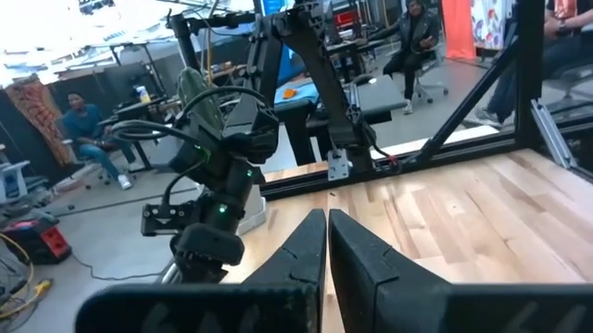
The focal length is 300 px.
The spot at (278, 208) appears at a camera distance of 0.70 m.
From the viewpoint of this photo, the spot at (32, 203) is 3.61 m away.
The camera's distance to the spot at (102, 196) is greater than its distance to the spot at (417, 117) by 0.56 m.
